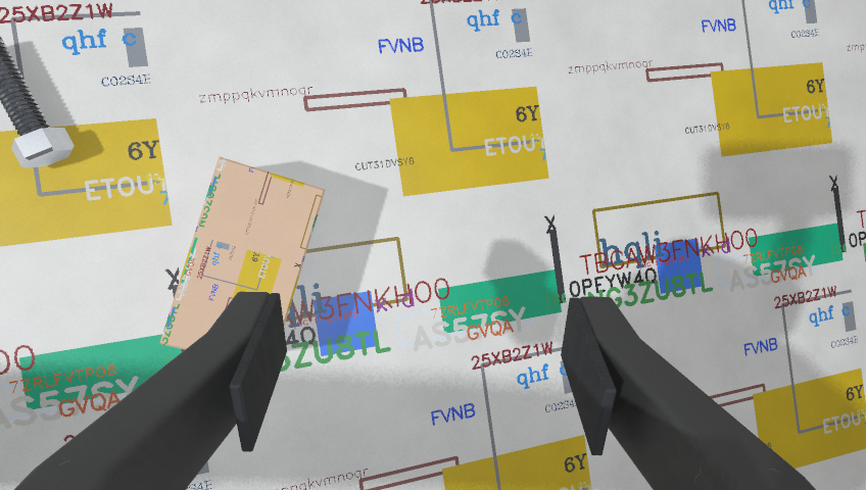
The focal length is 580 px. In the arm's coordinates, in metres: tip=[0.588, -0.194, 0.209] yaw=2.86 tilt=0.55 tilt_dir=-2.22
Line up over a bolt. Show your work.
Bolt: at (29, 119)
Spot straight below the gripper: (361, 289)
Error right in the picture ≈ -0.138 m
Error up in the picture ≈ 0.069 m
Picture right, in the arm's axes = (cos(yaw), sin(yaw)) = (cos(2.86), sin(2.86)) = (-0.961, 0.278)
Picture up, in the arm's axes = (-sin(yaw), cos(yaw)) = (-0.278, -0.961)
Move = error right × picture right + error up × picture up = -0.138 × (-0.961, 0.278) + 0.069 × (-0.278, -0.961) = (0.113, -0.105) m
Goal = tip + move = (0.588, -0.194) + (0.113, -0.105) = (0.701, -0.299) m
Length of the move = √(0.113² + (-0.105)²) = 0.154 m
Lined up before moving (within 0.02 m)? 0.154 ≥ 0.02, so no
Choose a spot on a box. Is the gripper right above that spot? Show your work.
Box: at (242, 246)
Spot straight below the gripper: (361, 289)
Error right in the picture ≈ -0.051 m
Error up in the picture ≈ 0.019 m
Picture right, in the arm's axes = (cos(yaw), sin(yaw)) = (cos(2.86), sin(2.86)) = (-0.961, 0.278)
Picture up, in the arm's axes = (-sin(yaw), cos(yaw)) = (-0.278, -0.961)
Move = error right × picture right + error up × picture up = -0.051 × (-0.961, 0.278) + 0.019 × (-0.278, -0.961) = (0.044, -0.032) m
Goal = tip + move = (0.588, -0.194) + (0.044, -0.032) = (0.632, -0.226) m
Length of the move = √(0.044² + (-0.032)²) = 0.054 m
Lined up (within 0.02 m)? 0.054 ≥ 0.02, so no
